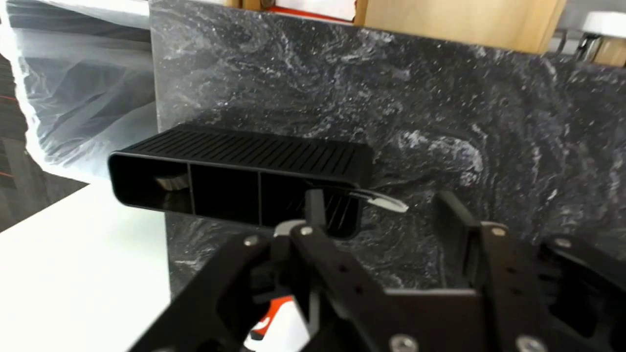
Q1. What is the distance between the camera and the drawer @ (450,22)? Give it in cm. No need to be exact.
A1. It's roughly 47cm from the lens.

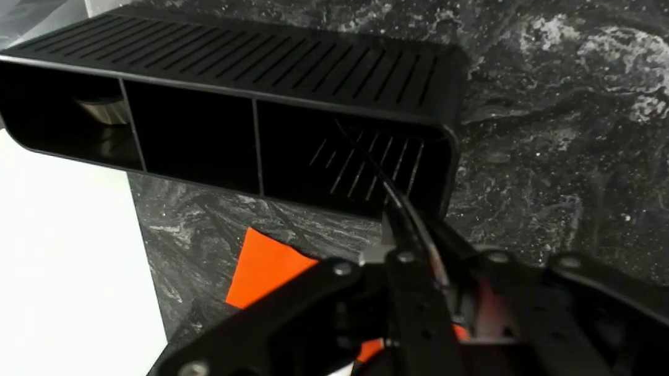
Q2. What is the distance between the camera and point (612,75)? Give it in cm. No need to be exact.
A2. It's roughly 26cm from the lens.

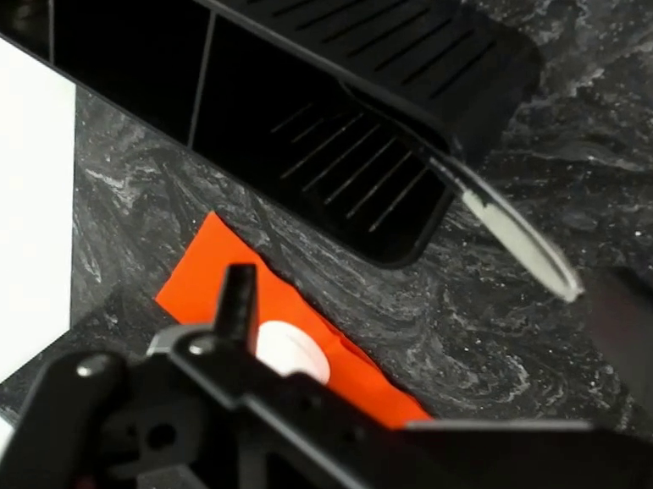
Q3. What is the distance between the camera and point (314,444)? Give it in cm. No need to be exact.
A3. It's roughly 8cm from the lens.

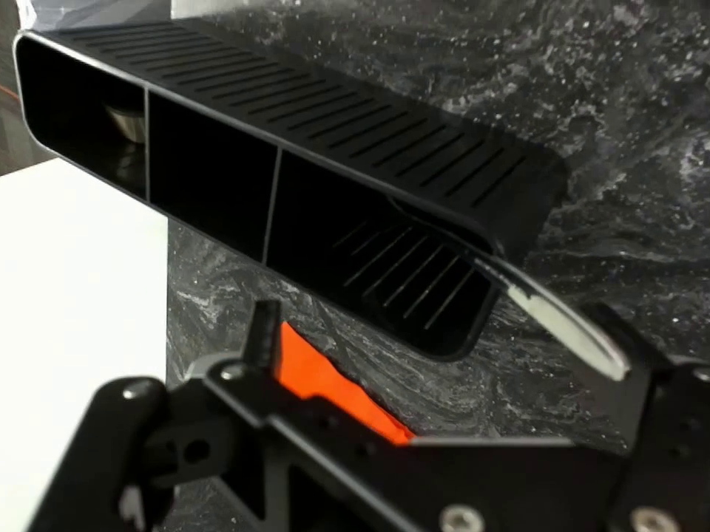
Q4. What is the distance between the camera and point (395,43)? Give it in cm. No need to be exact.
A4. It's roughly 28cm from the lens.

